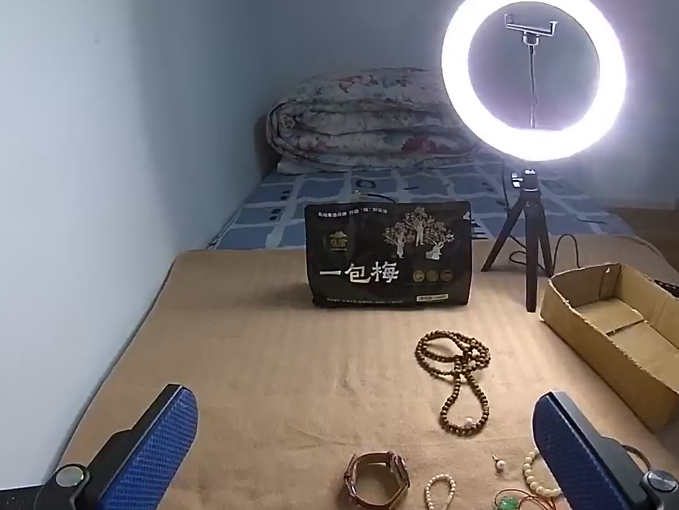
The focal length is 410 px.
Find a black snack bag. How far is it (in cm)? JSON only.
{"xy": [376, 253], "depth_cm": 58.1}
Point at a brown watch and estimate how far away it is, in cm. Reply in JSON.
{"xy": [386, 459], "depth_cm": 35.4}
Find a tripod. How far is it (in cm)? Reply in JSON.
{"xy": [530, 204], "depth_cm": 56.5}
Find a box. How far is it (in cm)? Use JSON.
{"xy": [659, 354], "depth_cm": 44.4}
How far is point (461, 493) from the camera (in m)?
0.326
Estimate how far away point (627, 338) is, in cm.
48.2
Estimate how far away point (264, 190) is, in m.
1.215
